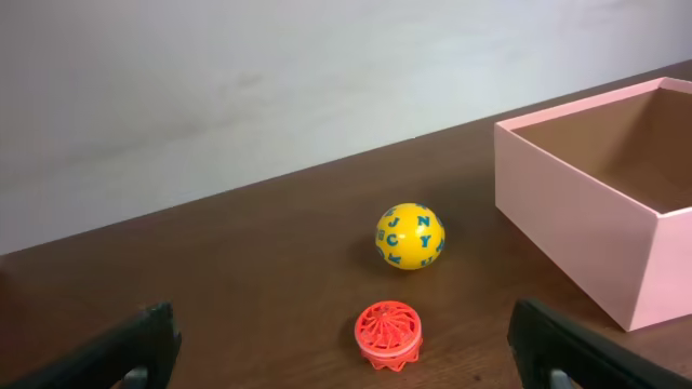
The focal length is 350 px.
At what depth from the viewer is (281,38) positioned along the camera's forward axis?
537 millimetres

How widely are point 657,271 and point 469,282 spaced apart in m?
0.14

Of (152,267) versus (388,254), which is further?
(152,267)

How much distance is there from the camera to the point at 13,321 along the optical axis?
0.43 m

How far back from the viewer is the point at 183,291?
0.41 m

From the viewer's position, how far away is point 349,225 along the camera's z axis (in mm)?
451

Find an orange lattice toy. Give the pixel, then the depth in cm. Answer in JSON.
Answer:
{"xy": [388, 334], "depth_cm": 26.6}

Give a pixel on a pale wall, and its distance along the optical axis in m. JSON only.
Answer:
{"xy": [216, 88], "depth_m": 0.553}

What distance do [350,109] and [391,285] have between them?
1.162 ft

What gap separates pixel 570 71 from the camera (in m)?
0.64

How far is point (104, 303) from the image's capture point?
16.64 inches

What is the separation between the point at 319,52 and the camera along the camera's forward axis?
21.84 inches

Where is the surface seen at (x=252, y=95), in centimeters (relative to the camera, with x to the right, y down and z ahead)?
(-15.6, -16.2, 56.7)

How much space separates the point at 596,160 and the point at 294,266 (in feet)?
1.20

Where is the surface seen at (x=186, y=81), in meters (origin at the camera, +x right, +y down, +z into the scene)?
(-0.252, -0.177, 0.542)

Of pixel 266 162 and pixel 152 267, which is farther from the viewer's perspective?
pixel 266 162

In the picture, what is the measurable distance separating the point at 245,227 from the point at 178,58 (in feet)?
0.91

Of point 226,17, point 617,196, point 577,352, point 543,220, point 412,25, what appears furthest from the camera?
point 412,25

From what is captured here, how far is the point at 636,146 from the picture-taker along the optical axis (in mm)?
396
